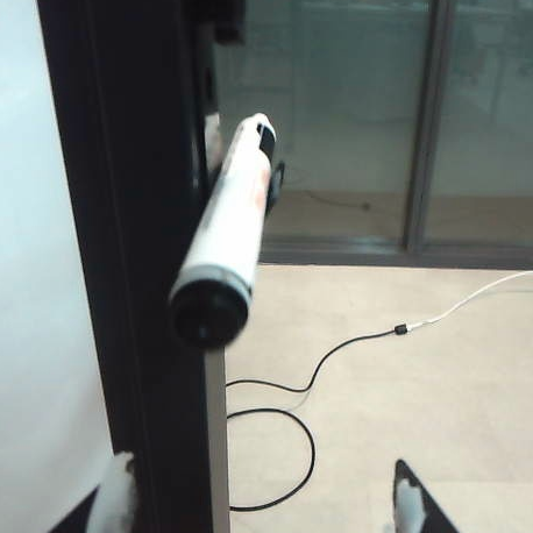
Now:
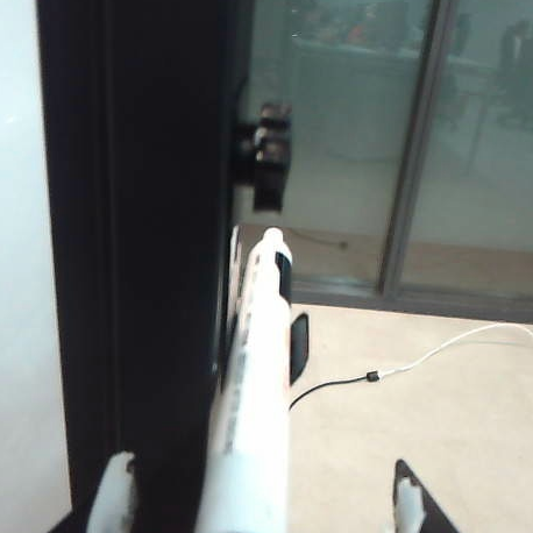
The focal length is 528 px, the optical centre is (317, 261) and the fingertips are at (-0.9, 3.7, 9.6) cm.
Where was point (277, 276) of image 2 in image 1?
[258, 138]
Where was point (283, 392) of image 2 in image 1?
[256, 205]
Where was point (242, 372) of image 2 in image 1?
[221, 189]
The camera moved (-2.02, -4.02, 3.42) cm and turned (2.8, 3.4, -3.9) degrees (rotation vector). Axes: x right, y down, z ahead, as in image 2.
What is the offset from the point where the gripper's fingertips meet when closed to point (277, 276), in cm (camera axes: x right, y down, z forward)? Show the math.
Match in image 1: (258, 138)
Lens distortion: small
Without the rotation = (258, 138) rotated by (-2.8, -3.4, 3.9) degrees = (234, 159)
Shift in y = 159 - 276 = -117 px
Pixels from centre = 159 - 261 = -102 px
Depth = (focal length * move down - pixels from centre * move ahead) / shift = (528 * (-4.02) - (-102) * 3.42) / (-117) = (-2122.56 - (-348.84)) / (-117) = -1773.72 / (-117) = 15.2 cm
Right of the camera = (x - centre x) * depth / focal length = (277 - 317) * 15.2 / 528 = -1.2 cm
Down from the camera = (y - centre y) * depth / focal length = (276 - 261) * 15.2 / 528 = 0.4 cm
From the fingertips = (right, down, depth) - fingertips = (-1.2, 0.4, 15.2) - (-0.9, 3.7, 9.6) = (-0.3, -3.3, 5.6) cm
Is that point where the fingertips would close? no
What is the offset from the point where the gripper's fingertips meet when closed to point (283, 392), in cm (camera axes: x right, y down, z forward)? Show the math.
Match in image 1: (256, 205)
Lens distortion: small
Without the rotation = (256, 205) rotated by (-2.8, -3.4, 3.9) degrees = (227, 226)
Shift in y = 226 - 392 = -166 px
Pixels from centre = 226 - 261 = -35 px
Depth = (focal length * move down - pixels from centre * move ahead) / shift = (528 * (-4.02) - (-35) * 3.42) / (-166) = (-2122.56 - (-119.7)) / (-166) = -2002.86 / (-166) = 12.1 cm
Right of the camera = (x - centre x) * depth / focal length = (283 - 317) * 12.1 / 528 = -0.8 cm
Down from the camera = (y - centre y) * depth / focal length = (392 - 261) * 12.1 / 528 = 3.0 cm
From the fingertips = (right, down, depth) - fingertips = (-0.8, 3.0, 12.1) - (-0.9, 3.7, 9.6) = (0.1, -0.7, 2.5) cm
Is that point where the fingertips would close? no
